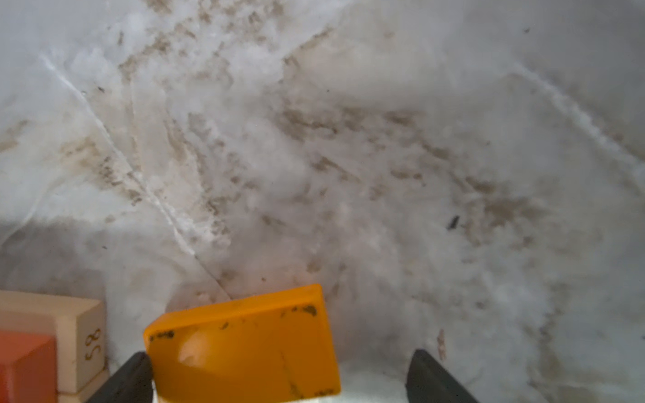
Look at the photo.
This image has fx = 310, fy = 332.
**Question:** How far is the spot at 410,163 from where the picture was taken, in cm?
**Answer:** 10.3 cm

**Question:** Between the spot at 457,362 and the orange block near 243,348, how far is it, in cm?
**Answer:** 6.9 cm

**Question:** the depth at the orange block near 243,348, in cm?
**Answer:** 9.3 cm

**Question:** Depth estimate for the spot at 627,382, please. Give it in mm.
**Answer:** 110 mm

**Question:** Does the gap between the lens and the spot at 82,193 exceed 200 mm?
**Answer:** no

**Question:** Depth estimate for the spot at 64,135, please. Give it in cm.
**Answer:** 10.0 cm

